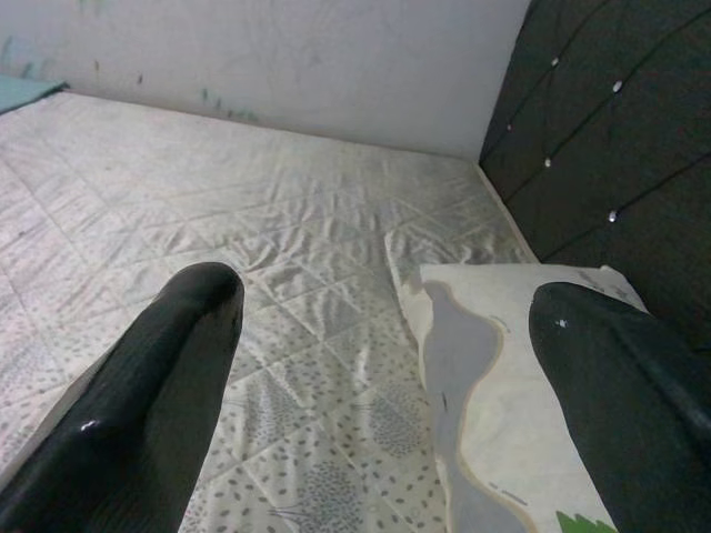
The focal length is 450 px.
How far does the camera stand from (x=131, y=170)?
96.9 cm

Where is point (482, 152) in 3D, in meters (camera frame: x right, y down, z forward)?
(0.361, -0.339, 1.347)

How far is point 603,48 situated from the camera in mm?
822

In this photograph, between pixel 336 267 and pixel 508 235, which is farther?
pixel 508 235

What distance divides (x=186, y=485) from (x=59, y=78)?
1.600m

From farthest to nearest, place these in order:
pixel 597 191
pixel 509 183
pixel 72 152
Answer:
pixel 509 183, pixel 72 152, pixel 597 191

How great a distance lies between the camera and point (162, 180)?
37.64 inches

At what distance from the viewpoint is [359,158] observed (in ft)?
4.135

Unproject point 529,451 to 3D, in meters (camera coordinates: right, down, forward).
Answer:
(0.143, 0.158, 0.386)

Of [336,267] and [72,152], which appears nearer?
[336,267]

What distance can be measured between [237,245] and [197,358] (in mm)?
756

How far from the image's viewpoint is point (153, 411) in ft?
0.203

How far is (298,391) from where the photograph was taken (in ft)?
1.866

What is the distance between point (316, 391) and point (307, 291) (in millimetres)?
204

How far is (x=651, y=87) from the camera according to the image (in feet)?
2.269

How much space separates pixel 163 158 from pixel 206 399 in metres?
1.088

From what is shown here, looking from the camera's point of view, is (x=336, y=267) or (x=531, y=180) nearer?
(x=336, y=267)

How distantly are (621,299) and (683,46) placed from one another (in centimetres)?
37.9

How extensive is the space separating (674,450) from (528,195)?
1.045 m

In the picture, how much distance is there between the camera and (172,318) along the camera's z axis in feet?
0.246

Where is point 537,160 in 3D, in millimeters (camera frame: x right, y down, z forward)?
(394, -238, 1013)

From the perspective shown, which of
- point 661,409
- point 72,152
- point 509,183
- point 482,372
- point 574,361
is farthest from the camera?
point 509,183

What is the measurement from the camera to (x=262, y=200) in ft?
3.163
